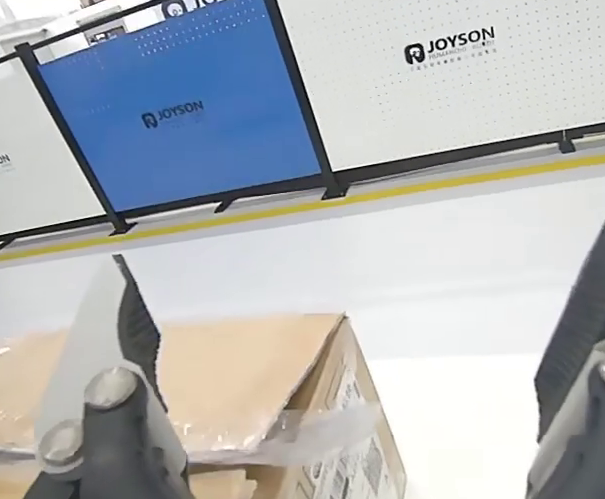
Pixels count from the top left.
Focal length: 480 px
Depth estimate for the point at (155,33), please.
Roughly 2.26 m from the viewpoint.

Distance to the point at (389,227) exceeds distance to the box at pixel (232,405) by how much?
Depth difference is 1.79 m.

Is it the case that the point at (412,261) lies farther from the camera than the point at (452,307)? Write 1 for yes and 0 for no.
1

